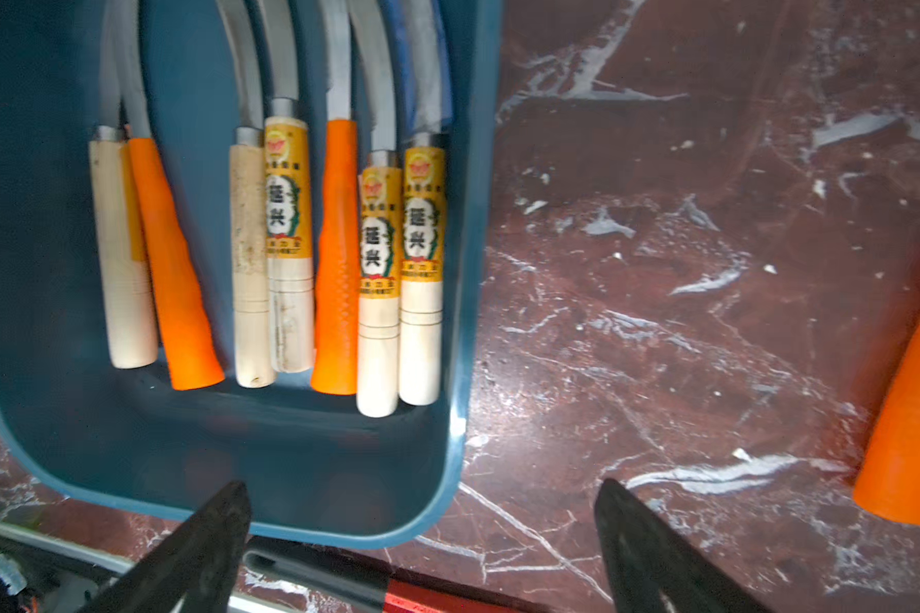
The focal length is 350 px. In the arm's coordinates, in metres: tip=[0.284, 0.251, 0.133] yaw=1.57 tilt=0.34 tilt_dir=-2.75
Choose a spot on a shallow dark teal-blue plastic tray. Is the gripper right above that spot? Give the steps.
Shallow dark teal-blue plastic tray: at (460, 316)
Where the gripper would land: (439, 410)
Error right in the picture ≈ 0.008 m
Error up in the picture ≈ 0.039 m
Picture right, in the arm's axes = (cos(yaw), sin(yaw)) = (cos(1.57), sin(1.57)) = (0.001, 1.000)
Picture up, in the arm's axes = (-sin(yaw), cos(yaw)) = (-1.000, 0.001)
Move = error right * picture right + error up * picture up = 0.008 * (0.001, 1.000) + 0.039 * (-1.000, 0.001) = (-0.039, 0.008) m
New position = tip + move = (0.284, 0.251) + (-0.039, 0.008) = (0.245, 0.259) m
Length of the move = sqrt((-0.039)^2 + 0.008^2) = 0.040 m
Lined up (within 0.02 m)? 0.040 >= 0.02, so no
